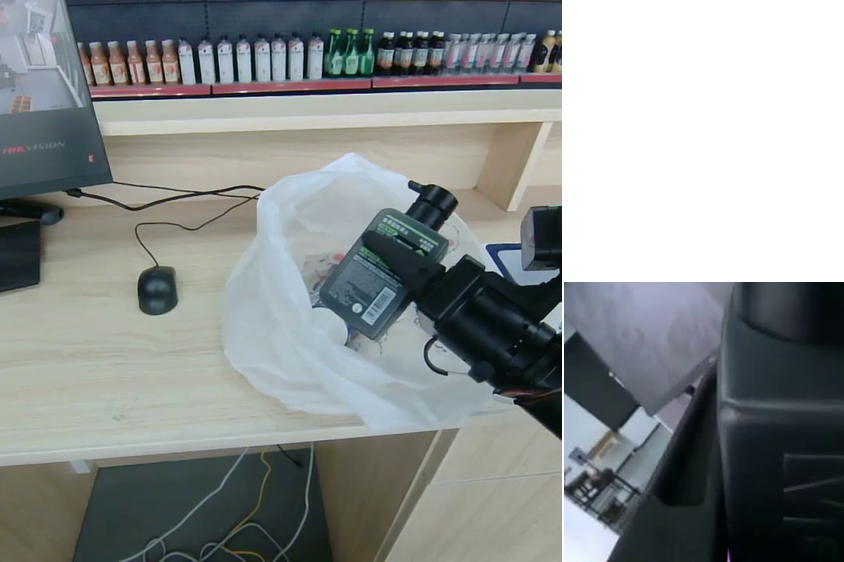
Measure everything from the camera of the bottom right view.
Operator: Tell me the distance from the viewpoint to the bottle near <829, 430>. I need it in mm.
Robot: Roughly 60 mm from the viewpoint.
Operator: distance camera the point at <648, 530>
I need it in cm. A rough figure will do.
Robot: I'd estimate 8 cm.
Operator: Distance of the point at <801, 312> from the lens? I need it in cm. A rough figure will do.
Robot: The camera is 7 cm from the point at <801, 312>.
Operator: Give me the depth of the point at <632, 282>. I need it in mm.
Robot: Close to 752 mm.
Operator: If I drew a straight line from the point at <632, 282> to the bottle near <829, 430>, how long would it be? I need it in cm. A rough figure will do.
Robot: It comes to 74 cm.
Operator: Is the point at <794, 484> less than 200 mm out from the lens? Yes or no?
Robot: Yes.
